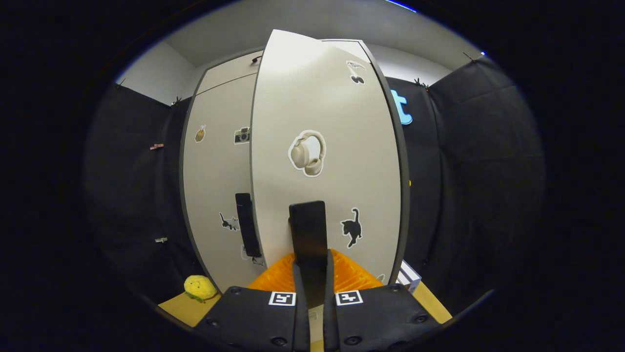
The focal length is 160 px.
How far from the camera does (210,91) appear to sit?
306 millimetres

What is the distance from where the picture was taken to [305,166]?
0.163 metres

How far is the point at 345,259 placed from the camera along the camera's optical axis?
11.7 centimetres

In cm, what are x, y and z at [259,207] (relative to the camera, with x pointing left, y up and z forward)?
(5.1, -2.9, 13.9)

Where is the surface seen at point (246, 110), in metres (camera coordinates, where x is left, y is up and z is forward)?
(0.148, 0.173, 0.292)

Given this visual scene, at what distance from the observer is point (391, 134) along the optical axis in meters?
0.243

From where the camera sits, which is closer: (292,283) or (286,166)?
(292,283)

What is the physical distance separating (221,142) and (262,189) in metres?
0.242

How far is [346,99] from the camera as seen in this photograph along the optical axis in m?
0.198

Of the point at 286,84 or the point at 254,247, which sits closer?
the point at 286,84

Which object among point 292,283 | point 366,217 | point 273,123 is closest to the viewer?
point 292,283

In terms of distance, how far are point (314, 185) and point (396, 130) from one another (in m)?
0.205

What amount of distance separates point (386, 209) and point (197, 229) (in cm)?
43.6

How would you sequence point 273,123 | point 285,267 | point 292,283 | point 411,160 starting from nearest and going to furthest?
1. point 292,283
2. point 285,267
3. point 273,123
4. point 411,160

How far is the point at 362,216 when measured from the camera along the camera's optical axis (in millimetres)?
207

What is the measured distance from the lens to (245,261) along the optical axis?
0.295 meters

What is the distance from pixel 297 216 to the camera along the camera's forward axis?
0.130 m

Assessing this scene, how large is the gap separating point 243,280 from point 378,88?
0.596 m

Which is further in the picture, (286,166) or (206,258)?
(206,258)

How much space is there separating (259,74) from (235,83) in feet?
0.856

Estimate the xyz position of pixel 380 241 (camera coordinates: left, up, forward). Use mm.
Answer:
(-113, -117, 229)

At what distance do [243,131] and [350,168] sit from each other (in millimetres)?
236

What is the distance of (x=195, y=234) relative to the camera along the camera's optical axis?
0.997 feet
